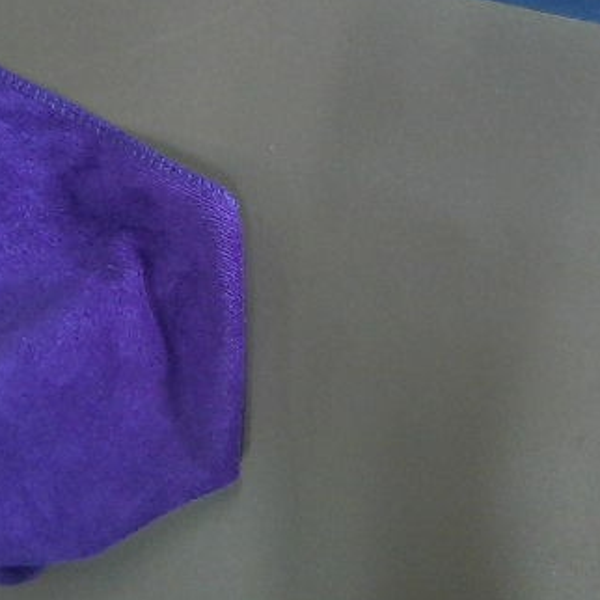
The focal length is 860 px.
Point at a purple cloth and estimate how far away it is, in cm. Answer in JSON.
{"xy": [43, 399], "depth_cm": 28.6}
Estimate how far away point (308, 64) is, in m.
0.323
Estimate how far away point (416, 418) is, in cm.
32.1
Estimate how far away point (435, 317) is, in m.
0.319
